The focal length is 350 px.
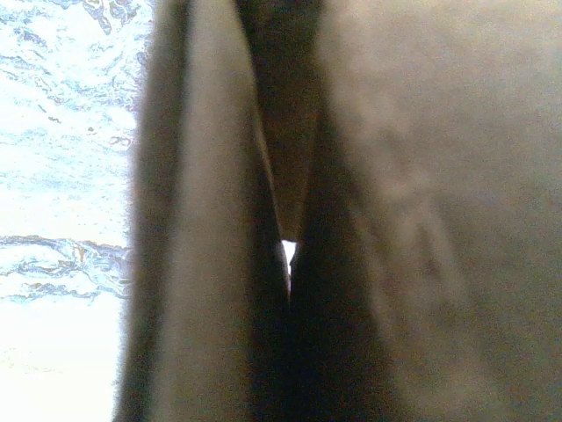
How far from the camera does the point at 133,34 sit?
373mm

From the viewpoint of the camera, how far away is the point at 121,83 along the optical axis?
0.368 metres

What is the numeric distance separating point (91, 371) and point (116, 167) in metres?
0.214

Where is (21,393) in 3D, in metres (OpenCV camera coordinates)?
(-0.256, 0.176, 0.332)

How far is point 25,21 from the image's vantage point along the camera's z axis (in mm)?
336

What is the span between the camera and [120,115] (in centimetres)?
36.8

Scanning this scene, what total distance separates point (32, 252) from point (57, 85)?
16.9 centimetres

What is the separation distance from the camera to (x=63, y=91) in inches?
13.69

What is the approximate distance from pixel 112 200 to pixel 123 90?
4.68 inches

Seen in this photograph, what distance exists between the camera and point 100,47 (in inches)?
14.20

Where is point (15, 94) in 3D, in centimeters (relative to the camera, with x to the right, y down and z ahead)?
(-26.3, -11.4, 33.2)

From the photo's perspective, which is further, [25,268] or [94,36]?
[94,36]

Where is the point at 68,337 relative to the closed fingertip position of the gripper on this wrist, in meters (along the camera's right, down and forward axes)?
(-0.222, 0.093, 0.254)

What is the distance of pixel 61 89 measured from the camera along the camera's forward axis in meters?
0.347

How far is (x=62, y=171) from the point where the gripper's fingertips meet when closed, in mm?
349

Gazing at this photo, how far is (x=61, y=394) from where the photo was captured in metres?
0.344

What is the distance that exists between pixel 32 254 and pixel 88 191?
0.080 metres

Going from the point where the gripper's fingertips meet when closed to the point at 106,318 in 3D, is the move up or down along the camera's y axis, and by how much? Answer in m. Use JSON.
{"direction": "down", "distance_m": 0.078}

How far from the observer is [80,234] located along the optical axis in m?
0.352

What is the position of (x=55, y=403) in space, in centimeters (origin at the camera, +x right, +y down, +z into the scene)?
(-23.0, 19.2, 34.2)

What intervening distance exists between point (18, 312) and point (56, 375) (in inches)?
2.91
